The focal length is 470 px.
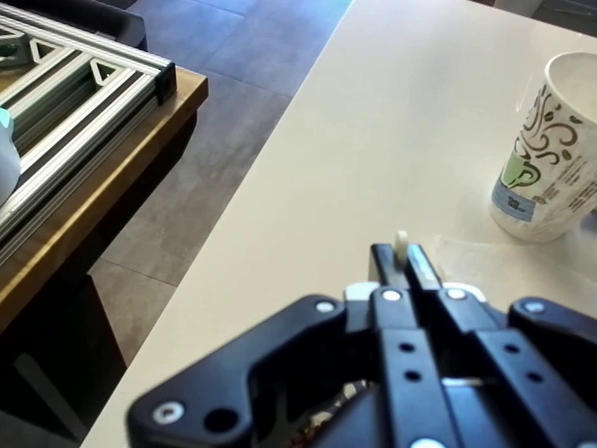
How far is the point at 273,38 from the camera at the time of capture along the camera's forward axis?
202.3 centimetres

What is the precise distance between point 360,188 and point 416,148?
0.074m

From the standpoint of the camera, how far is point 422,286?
0.137 metres

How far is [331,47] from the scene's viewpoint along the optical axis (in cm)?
48.4

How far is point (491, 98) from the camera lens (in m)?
0.460

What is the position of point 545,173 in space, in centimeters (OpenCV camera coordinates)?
(15.8, -3.2, 29.8)

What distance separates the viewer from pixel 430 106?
0.439 m

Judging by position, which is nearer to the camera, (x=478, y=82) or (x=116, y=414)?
(x=116, y=414)

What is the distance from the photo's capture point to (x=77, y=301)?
0.518m

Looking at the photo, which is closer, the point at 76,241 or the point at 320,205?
the point at 320,205

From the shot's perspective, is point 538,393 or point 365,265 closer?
point 538,393

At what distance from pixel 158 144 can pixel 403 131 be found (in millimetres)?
280

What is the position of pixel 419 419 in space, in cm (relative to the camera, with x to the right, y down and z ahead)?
(1.9, 3.1, 7.4)

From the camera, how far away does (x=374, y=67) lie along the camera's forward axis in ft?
1.539

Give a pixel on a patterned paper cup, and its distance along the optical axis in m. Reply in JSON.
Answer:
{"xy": [585, 148], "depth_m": 0.270}

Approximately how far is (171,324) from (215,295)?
30 mm

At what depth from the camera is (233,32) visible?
2022 millimetres

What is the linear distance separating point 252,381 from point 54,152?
16.34 inches
